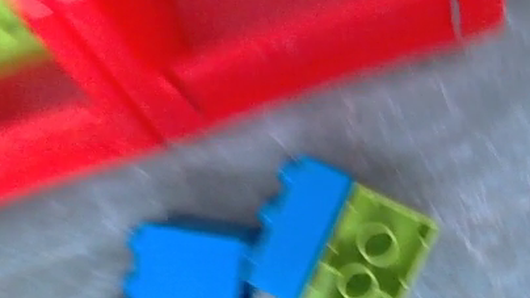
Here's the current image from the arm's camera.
- Suppose the frame gets spun around a half turn. Would the lime green brick at column 381, row 242 then be to the right or left of the blue lego at column 299, row 219?
A. right
B. left
- B
- If this picture were projected onto a translucent screen, which side would the lime green brick at column 381, row 242 be on for someone watching from behind it: right or left?
A. left
B. right
- A
